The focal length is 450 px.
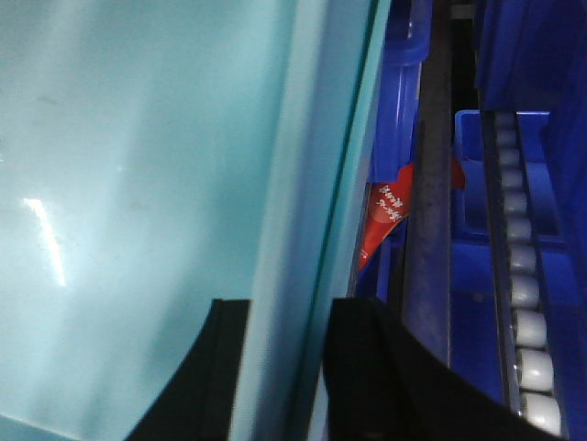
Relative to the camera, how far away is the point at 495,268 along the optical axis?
0.417 metres

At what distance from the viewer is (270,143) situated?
0.198m

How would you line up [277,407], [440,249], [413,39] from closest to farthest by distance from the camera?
1. [277,407]
2. [413,39]
3. [440,249]

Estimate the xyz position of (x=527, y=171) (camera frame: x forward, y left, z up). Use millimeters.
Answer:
(481, -247, 36)

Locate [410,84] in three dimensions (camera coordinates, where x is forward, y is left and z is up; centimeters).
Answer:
(36.1, -9.3, 9.6)

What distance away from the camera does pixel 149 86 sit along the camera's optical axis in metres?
0.190

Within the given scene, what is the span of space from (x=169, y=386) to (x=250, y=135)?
0.117 meters

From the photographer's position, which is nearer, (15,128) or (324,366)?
(324,366)

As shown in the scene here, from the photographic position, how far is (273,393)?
96 millimetres

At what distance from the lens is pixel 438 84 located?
1.740 ft

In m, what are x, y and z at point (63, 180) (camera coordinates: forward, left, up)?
(0.198, 0.099, 0.011)

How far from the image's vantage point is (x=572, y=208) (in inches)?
15.14

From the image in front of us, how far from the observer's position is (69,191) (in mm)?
197

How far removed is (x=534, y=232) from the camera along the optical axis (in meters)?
0.438

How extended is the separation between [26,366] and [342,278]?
16.7cm

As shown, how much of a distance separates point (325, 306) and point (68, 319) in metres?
0.142

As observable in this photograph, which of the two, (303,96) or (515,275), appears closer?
(303,96)

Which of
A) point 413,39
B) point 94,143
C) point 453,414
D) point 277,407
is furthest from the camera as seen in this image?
point 413,39

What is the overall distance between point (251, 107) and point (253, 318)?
0.337ft

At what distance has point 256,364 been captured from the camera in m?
0.094

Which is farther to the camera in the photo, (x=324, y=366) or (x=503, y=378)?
(x=503, y=378)
